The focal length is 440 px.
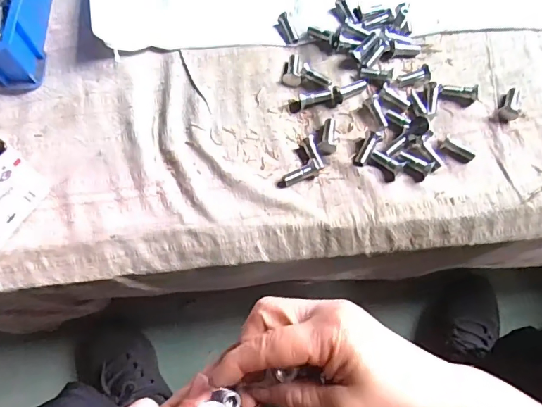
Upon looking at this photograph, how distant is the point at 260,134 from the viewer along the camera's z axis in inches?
18.40

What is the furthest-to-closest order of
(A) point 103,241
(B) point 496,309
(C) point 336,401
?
(B) point 496,309 > (A) point 103,241 > (C) point 336,401

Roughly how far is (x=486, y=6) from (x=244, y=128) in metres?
0.329

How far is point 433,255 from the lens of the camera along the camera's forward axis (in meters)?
0.580

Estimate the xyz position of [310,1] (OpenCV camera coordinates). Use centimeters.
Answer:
(4.7, -24.3, 53.3)

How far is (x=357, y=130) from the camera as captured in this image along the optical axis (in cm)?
46.7

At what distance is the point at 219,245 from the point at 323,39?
264 millimetres

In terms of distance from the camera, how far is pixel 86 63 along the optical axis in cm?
50.3

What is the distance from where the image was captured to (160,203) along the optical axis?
441 mm

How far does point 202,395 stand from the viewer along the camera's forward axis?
0.827 ft

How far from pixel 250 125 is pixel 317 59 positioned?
11.5 cm

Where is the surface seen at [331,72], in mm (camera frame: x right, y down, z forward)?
(68, -148, 498)

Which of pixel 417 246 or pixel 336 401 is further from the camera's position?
pixel 417 246

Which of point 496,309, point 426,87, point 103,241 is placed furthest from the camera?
point 496,309

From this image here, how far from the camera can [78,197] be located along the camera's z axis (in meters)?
0.443

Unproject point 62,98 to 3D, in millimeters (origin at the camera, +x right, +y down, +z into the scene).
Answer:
(-230, -115, 487)

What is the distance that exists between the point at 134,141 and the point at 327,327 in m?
0.321

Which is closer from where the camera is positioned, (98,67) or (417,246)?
(417,246)

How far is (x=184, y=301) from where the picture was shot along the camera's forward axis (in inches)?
27.63

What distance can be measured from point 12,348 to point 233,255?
494 mm

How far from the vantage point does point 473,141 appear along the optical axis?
0.463m

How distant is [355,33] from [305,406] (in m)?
0.410
